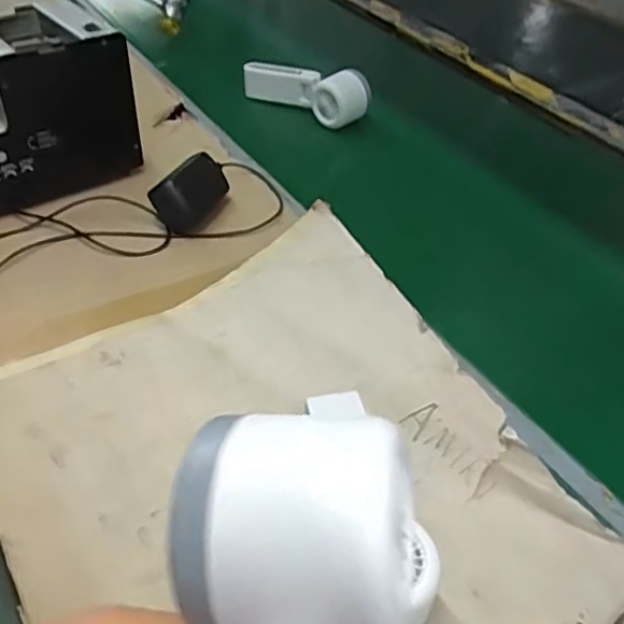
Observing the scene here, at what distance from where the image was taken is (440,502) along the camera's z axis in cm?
44.1

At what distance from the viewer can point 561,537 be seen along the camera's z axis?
41.1cm

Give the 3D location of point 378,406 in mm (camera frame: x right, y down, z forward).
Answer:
(49, 69, 481)

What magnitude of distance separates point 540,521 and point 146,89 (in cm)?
64.4

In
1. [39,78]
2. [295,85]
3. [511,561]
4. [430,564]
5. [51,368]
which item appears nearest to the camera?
[430,564]

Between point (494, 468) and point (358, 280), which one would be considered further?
point (358, 280)

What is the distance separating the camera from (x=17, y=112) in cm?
65.2

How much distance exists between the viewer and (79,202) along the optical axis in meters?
0.659

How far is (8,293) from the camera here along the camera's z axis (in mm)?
579

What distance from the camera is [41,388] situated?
0.485m

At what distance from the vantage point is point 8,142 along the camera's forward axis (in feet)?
2.005

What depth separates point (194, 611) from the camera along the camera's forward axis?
155 millimetres

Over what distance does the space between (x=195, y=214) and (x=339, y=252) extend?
190 millimetres

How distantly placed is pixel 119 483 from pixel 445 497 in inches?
8.57

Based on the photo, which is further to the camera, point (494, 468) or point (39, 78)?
point (39, 78)

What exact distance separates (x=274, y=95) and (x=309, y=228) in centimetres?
38.0

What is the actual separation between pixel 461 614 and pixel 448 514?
0.069m

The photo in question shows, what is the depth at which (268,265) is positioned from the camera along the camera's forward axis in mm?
565

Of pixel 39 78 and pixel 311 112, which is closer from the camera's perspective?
pixel 39 78

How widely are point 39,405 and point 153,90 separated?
1.538 feet

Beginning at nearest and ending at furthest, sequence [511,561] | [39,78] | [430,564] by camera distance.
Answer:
[430,564], [511,561], [39,78]

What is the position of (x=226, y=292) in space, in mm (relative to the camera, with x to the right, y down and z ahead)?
(-74, -17, 564)

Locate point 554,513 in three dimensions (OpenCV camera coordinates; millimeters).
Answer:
(156, 129, 420)
